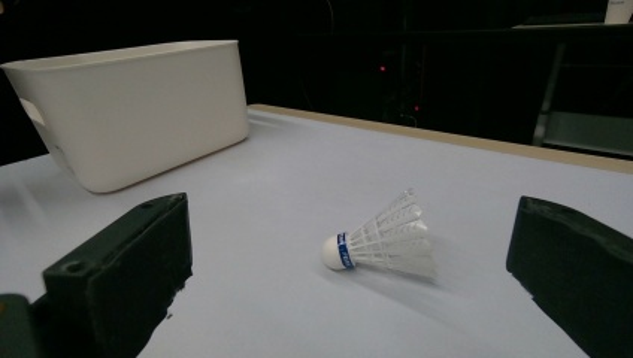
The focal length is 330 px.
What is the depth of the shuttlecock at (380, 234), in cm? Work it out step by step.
Real span ≈ 6.6 cm
Edges: (336, 234), (427, 234)
Span in pixels = 427 - 336 = 91 px
Depth = focal length × real span / span in pixels = 330 × 6.6 / 91 = 23.9 cm
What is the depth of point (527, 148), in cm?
46.7
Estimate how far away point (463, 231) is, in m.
0.274
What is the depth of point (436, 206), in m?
0.313
